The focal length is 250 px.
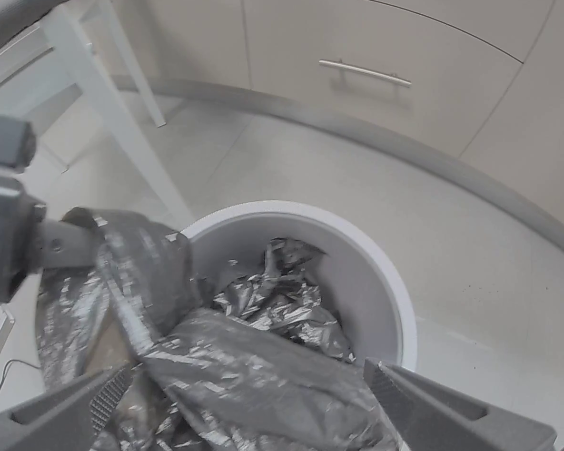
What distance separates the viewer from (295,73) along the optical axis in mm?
442

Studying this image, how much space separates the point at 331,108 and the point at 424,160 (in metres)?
0.259

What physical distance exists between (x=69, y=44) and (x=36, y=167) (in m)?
0.773

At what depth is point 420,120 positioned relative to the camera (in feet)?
1.366

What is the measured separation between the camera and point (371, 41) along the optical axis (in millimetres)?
336

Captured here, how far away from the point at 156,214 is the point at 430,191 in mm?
620

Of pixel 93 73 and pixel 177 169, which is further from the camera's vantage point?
pixel 177 169

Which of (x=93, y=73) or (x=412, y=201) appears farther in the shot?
(x=412, y=201)

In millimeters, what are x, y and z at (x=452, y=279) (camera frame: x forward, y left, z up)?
(446, -347, -103)

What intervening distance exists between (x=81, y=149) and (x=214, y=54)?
1.686ft

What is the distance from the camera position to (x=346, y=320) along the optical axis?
0.912 feet

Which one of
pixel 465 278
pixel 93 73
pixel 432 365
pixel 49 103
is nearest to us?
pixel 93 73

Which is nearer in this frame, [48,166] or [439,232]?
[439,232]

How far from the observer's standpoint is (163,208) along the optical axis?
500 millimetres

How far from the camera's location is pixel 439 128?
1.341ft

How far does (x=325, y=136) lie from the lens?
603mm

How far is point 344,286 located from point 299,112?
0.485 meters

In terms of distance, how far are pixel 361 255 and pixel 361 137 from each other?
18.15 inches

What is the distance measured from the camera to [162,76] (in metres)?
0.554

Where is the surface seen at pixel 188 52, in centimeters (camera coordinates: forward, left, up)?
(46.7, 19.5, 39.7)

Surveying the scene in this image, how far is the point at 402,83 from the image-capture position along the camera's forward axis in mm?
354

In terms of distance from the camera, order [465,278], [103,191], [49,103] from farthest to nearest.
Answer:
1. [49,103]
2. [103,191]
3. [465,278]

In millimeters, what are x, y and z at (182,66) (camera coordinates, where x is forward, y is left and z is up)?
(510, 227, 391)
